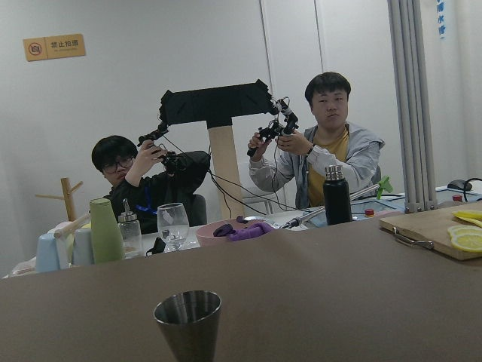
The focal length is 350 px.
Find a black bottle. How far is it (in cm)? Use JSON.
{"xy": [337, 205], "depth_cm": 95.7}
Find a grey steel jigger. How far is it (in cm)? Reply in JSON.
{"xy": [199, 309], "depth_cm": 26.1}
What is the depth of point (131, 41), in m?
2.51
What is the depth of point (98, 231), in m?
0.82
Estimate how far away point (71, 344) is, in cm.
44.3
